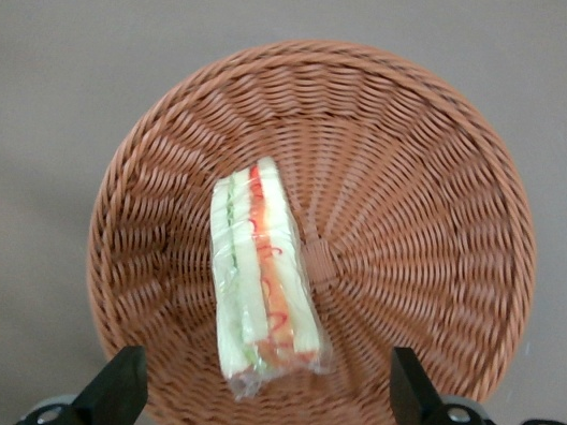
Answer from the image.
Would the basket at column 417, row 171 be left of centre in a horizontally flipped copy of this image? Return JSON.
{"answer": "yes"}
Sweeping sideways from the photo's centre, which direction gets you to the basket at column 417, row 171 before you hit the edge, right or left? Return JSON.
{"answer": "right"}
